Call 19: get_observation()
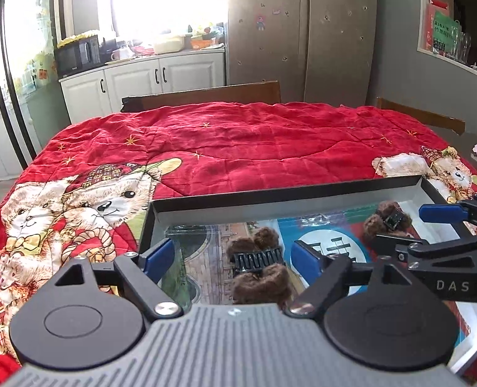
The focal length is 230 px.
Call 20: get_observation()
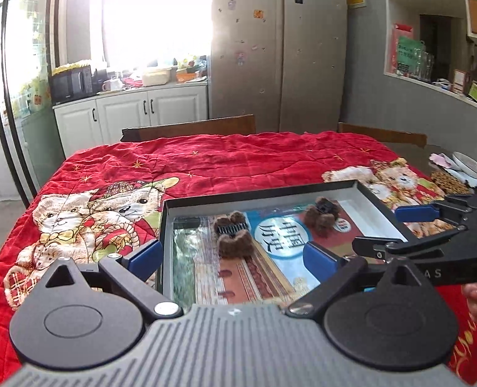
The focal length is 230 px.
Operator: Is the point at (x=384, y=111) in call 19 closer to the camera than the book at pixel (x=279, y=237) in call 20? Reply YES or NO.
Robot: NO
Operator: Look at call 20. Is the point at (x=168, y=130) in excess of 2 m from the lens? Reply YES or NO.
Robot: NO
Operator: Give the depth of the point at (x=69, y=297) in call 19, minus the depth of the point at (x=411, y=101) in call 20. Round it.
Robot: -0.84 m
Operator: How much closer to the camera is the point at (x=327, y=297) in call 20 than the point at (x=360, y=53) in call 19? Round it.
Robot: 1.01 m
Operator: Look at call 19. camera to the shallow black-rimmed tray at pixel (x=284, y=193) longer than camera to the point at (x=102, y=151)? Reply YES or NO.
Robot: NO
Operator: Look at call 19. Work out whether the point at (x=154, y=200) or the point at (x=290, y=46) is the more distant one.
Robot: the point at (x=290, y=46)
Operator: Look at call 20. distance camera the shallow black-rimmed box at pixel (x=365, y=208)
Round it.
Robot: ~0.34 m
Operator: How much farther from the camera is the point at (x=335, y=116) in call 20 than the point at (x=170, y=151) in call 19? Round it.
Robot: 1.15 m
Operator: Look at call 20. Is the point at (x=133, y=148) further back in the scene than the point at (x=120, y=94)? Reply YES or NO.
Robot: NO
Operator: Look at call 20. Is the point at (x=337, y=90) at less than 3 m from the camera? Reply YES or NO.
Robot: YES
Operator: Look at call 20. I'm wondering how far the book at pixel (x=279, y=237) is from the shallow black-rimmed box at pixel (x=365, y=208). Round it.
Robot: ~0.16 m
